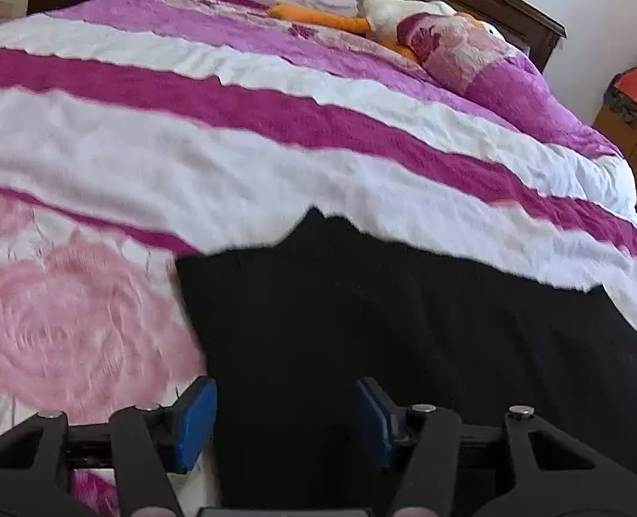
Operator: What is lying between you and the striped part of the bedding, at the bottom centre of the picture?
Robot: A piece of black fabric
Operator: Looking at this photo, what's the depth of the orange-and-white soft toy at (346,23)?
Robot: 1332 millimetres
Operator: Check whether point (8,411) lies at a greater depth than point (286,312). Reply YES or NO.
Robot: NO
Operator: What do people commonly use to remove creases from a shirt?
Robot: An iron
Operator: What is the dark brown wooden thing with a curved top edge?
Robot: The bed's headboard
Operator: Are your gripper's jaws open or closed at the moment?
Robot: The jaws are open.
Operator: Looking at this photo, what's the depth of the black knitted garment at (436,350)?
Robot: 259 millimetres
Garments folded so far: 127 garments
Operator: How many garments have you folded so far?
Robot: I have folded 127 garments so far.
